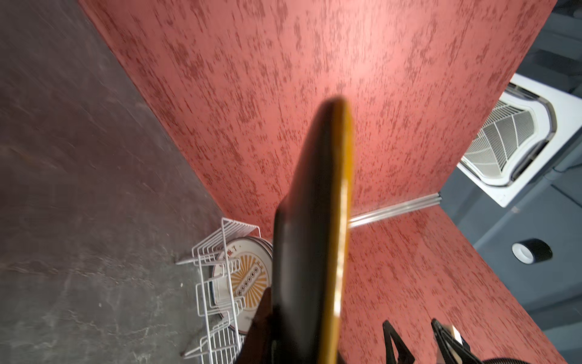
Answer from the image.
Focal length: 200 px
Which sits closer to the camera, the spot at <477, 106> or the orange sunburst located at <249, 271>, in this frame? orange sunburst located at <249, 271>
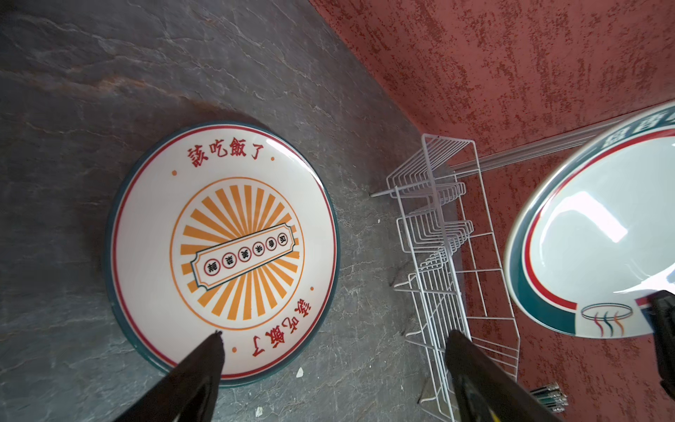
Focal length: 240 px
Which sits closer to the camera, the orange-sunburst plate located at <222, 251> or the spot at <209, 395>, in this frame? spot at <209, 395>
